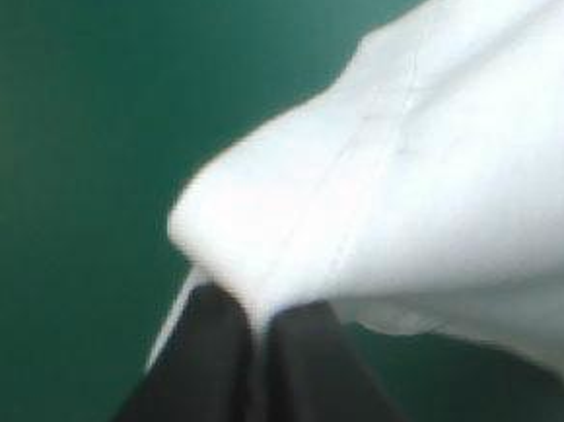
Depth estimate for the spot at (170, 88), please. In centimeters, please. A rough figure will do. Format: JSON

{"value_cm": 42}

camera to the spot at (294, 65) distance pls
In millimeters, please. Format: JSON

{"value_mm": 404}

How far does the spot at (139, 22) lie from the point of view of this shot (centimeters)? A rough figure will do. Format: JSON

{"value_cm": 42}

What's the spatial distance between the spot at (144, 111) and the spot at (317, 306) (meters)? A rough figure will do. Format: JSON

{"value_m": 0.32}

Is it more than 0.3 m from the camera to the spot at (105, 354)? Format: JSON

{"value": true}

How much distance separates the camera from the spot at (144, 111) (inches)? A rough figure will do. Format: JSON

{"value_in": 17}

